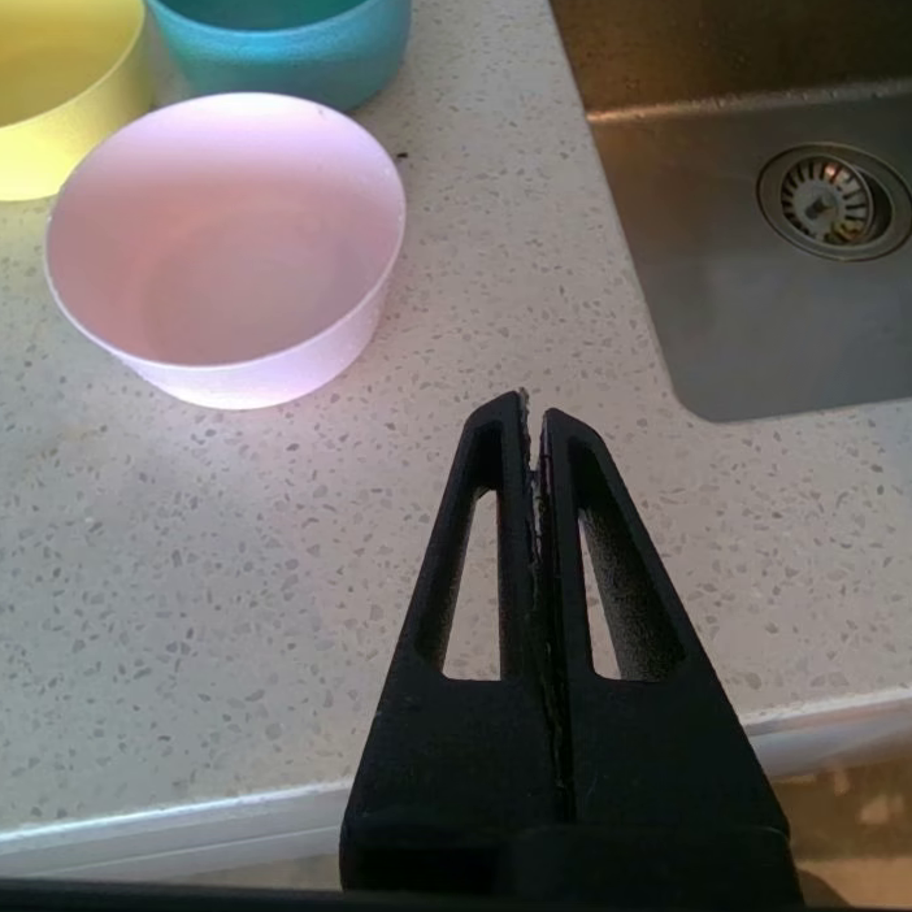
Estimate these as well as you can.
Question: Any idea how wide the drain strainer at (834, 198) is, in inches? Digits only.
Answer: 4.6

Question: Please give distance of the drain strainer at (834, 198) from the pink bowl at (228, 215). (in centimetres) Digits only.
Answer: 52.3

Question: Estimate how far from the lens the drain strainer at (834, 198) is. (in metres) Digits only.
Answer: 0.653

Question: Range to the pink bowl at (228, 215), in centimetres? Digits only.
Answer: 32.1

